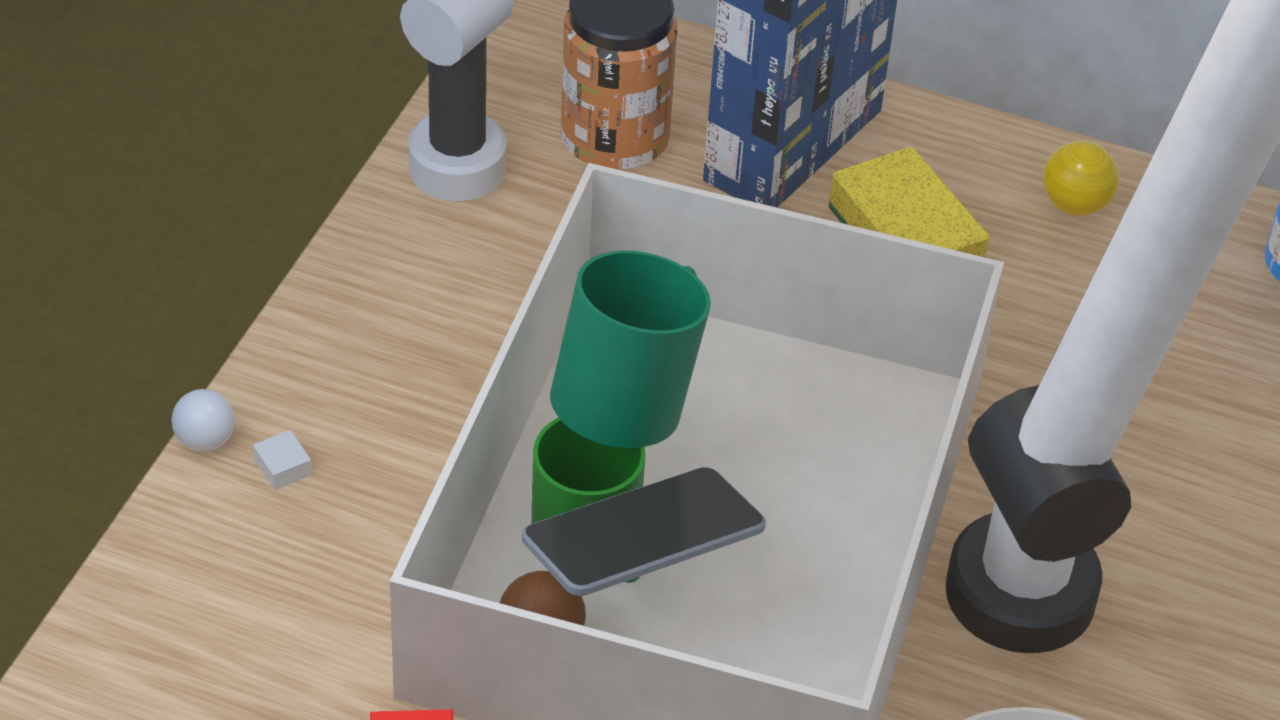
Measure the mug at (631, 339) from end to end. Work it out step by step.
Real size ≈ 12.9 cm
Edge pixels: (605, 444), (653, 254)
Size in the image = √((653 − 605)² + (444 − 254)²) = 196 px
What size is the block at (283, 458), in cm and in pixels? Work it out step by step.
Real size ≈ 3.3 cm
Edge pixels: (260, 468), (304, 450)
Size in the image = √((304 − 260)² + (468 − 450)²) = 48 px
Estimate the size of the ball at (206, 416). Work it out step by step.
Real size ≈ 4.2 cm
Edge pixels: (181, 442), (225, 398)
Size in the image = √((225 − 181)² + (442 − 398)²) = 62 px
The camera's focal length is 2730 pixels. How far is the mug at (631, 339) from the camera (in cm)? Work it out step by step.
Distance = focal length × real size / size in the image = 2730 × 12.9 / 196 = 179.7 cm
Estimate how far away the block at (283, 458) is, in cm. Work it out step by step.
Distance = focal length × real size / size in the image = 2730 × 3.3 / 48 = 187.7 cm
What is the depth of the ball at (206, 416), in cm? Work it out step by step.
Distance = focal length × real size / size in the image = 2730 × 4.2 / 62 = 184.9 cm
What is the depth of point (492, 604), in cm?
164.9
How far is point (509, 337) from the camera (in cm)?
180.4
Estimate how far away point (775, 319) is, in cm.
197.2
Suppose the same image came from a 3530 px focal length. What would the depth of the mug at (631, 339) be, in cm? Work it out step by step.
Distance = focal length × real size / size in the image = 3530 × 12.9 / 196 = 232.3 cm
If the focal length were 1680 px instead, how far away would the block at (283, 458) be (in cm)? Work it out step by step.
Distance = focal length × real size / size in the image = 1680 × 3.3 / 48 = 115.5 cm
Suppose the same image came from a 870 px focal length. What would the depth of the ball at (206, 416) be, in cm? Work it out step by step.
Distance = focal length × real size / size in the image = 870 × 4.2 / 62 = 58.9 cm
